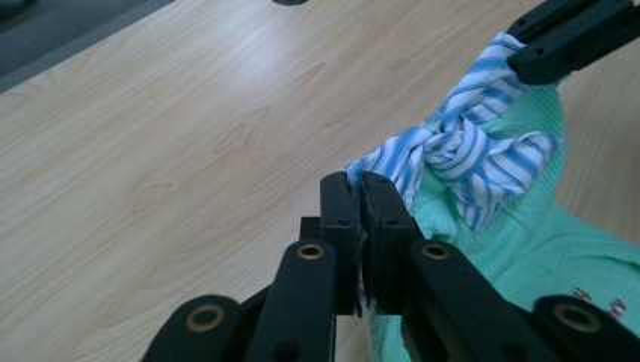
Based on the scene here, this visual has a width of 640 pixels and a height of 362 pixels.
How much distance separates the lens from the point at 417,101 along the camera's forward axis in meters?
0.278

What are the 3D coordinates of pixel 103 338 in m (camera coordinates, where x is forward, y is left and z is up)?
(0.189, 0.126, -0.092)

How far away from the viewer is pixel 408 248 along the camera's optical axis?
7.5cm

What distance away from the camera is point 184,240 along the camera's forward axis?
0.219 metres

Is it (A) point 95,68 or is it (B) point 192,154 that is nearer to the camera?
(B) point 192,154

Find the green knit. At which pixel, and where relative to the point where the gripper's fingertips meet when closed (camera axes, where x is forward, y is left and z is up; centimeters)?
(542, 249), offset (9.2, -13.0, -4.1)

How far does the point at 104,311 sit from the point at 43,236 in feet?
0.246

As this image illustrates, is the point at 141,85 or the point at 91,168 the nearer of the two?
the point at 91,168

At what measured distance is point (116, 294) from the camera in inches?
7.93

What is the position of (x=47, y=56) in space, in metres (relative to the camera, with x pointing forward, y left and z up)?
(1.127, 0.946, 0.433)

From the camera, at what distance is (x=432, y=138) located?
0.379ft

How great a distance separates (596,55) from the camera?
127mm

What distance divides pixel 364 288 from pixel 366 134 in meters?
0.187

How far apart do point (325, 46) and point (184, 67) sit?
133 mm

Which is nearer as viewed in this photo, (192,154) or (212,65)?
(192,154)

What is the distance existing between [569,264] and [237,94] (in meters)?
0.271

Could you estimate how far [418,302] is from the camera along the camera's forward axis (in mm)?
69

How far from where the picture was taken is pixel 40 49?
1.147 metres
